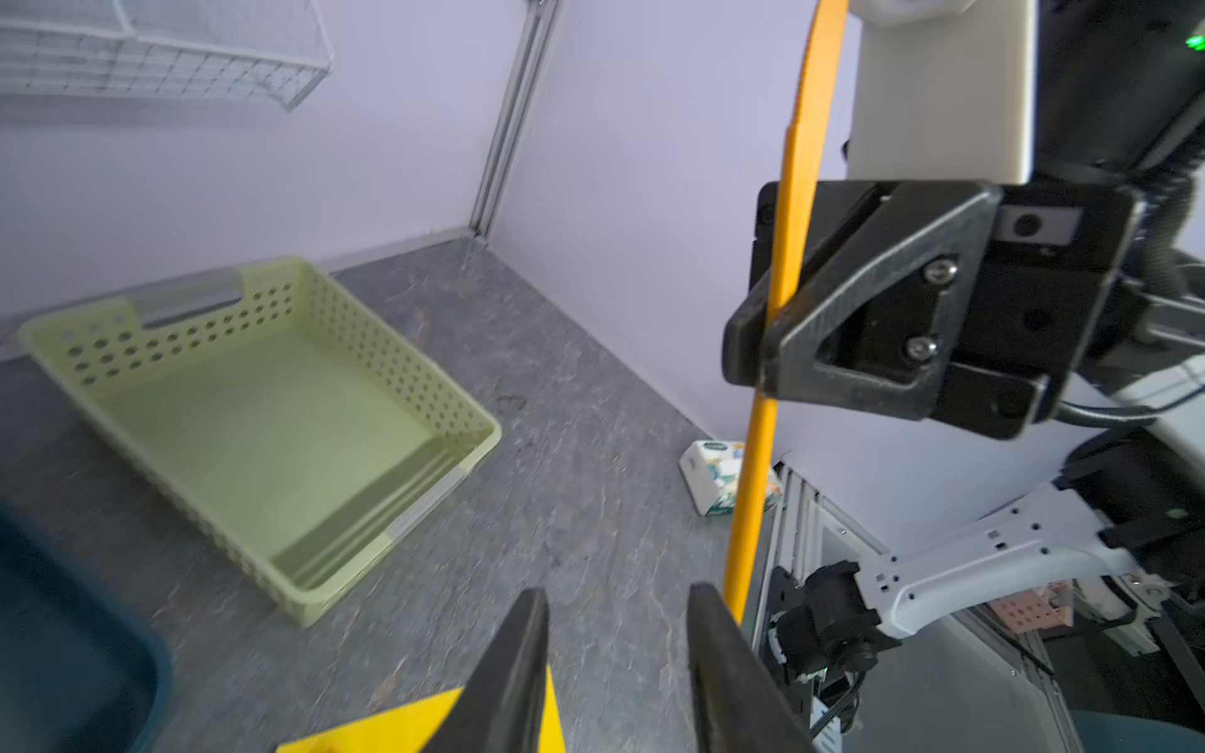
Tell me how wide the pale green basket at (303, 432) is.
A: 30 centimeters
B: 21 centimeters
C: 15 centimeters
D: 10 centimeters
Answer: A
